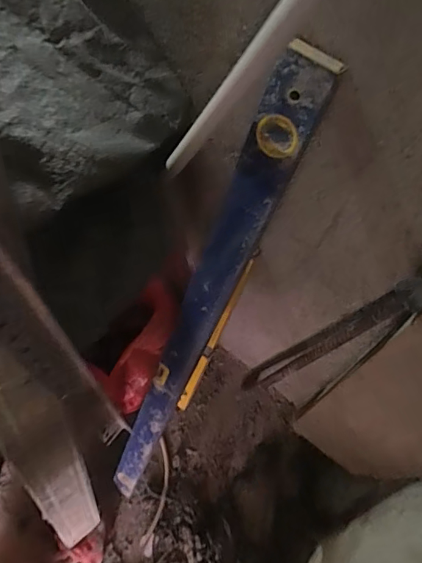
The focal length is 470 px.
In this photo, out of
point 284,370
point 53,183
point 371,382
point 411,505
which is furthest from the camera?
point 284,370

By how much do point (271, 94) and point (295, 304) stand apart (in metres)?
0.43

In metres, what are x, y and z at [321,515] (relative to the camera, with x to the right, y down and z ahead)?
(0.241, 0.509, 1.028)

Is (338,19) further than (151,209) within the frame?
No

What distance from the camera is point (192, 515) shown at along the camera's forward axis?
104.1 centimetres

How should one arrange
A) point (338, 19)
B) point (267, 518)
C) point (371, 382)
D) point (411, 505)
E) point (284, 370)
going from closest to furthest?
point (338, 19), point (371, 382), point (411, 505), point (284, 370), point (267, 518)

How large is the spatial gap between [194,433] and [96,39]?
892 millimetres

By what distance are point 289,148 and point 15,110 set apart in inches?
9.56

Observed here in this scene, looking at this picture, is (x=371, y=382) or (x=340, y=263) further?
(x=371, y=382)

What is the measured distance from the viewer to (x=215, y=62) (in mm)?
456

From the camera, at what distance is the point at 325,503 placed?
1.04 meters

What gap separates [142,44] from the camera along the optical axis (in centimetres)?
48.7

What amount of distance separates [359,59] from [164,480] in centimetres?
97.9

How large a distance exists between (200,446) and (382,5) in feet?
3.28

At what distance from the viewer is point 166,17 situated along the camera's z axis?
45.6cm

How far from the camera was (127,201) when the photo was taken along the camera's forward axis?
20.82 inches

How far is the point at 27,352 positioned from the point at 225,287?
0.23 metres

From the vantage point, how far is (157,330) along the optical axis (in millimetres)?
815

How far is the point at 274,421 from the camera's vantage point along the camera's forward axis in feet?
3.71

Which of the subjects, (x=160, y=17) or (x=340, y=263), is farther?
(x=340, y=263)

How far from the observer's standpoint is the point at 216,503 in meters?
1.06

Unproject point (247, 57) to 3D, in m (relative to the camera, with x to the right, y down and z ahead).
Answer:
(0.026, -0.158, 0.323)

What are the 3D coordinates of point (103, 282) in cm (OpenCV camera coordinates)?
(-12.3, 0.1, 54.0)
